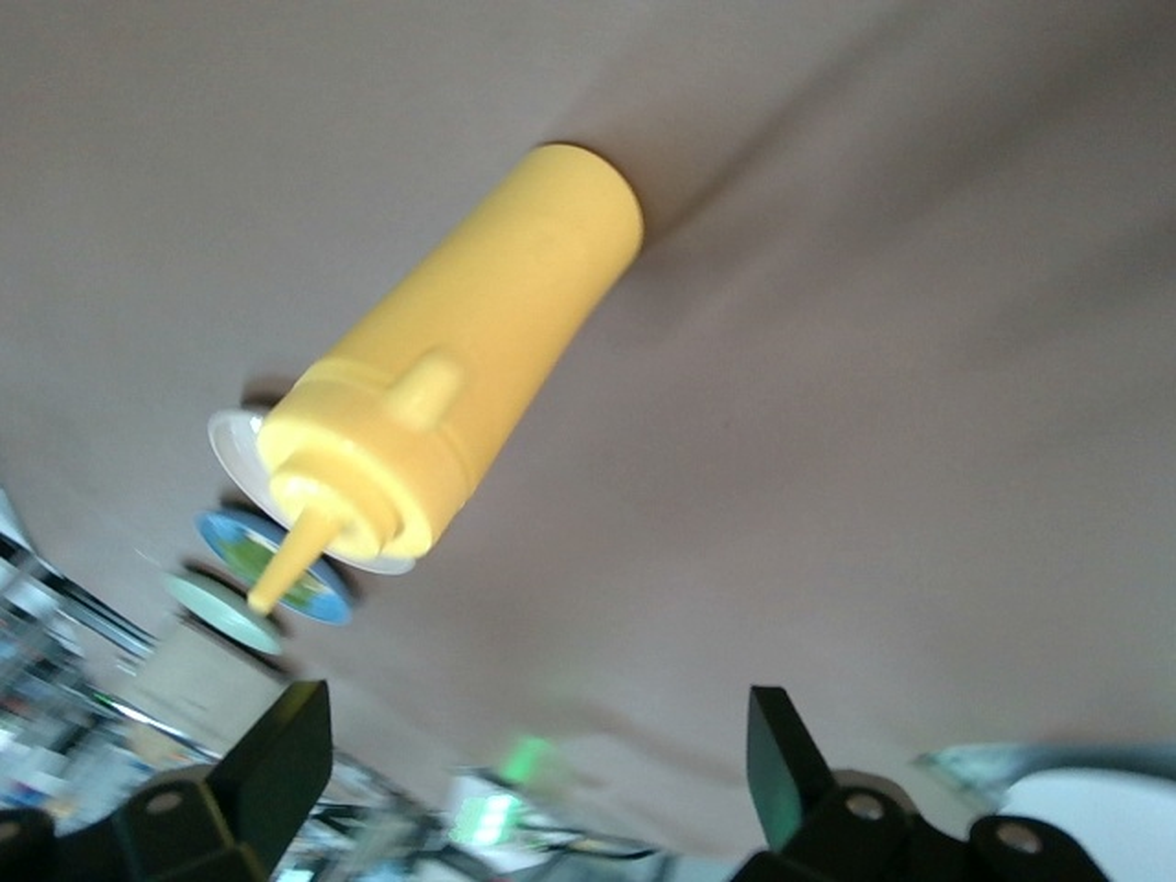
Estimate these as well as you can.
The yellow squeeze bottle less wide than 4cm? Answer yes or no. No
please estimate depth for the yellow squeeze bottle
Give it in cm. That's 19.0cm.
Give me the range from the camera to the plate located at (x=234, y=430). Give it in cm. Somewhere near 57.1cm.
